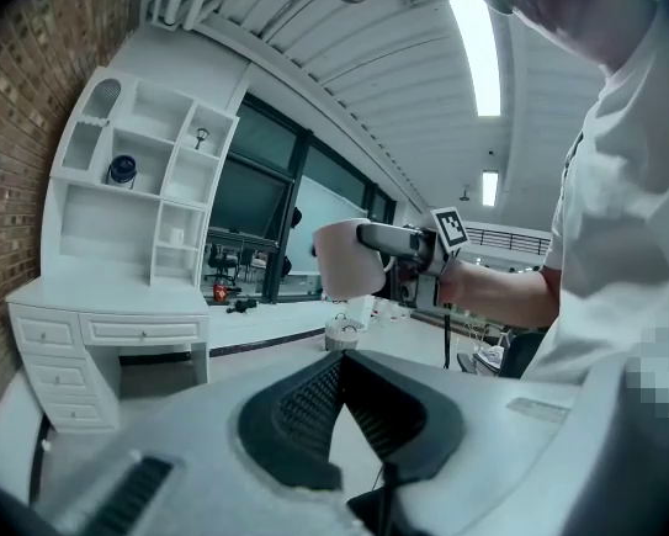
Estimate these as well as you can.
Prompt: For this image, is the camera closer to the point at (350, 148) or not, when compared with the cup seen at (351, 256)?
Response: No.

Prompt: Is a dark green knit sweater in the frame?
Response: No.

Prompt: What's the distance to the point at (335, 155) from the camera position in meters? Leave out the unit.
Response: 2.55

